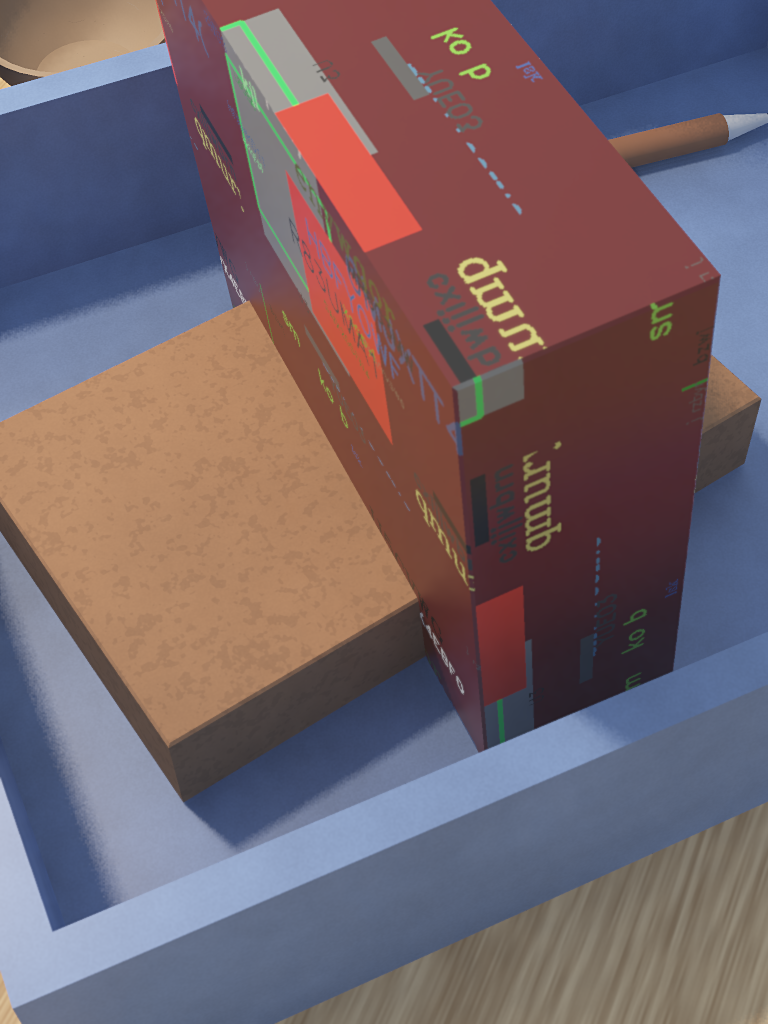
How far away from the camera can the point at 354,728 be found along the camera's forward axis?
44.9 cm

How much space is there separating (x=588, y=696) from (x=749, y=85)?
0.304 m

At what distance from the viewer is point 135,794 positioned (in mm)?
437

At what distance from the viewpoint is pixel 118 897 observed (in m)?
0.419

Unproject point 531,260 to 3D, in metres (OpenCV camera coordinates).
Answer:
(0.031, -0.052, 0.322)

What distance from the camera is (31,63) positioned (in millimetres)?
634

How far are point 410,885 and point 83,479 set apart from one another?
0.545 feet

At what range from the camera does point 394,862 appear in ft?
1.169

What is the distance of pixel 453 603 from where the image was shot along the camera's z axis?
0.390 meters

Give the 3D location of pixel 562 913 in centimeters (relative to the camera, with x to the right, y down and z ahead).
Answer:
(4.8, 10.8, 41.7)

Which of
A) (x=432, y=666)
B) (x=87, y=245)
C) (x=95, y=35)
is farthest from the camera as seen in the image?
(x=95, y=35)

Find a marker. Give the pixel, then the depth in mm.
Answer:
(684, 137), 587 mm

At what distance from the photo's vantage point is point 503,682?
406 millimetres

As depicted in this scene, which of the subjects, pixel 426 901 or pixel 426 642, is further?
pixel 426 642

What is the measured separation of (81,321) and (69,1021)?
0.902ft

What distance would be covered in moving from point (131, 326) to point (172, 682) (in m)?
0.172

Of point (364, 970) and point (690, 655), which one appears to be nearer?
point (364, 970)

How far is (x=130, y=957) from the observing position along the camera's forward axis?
0.334 meters
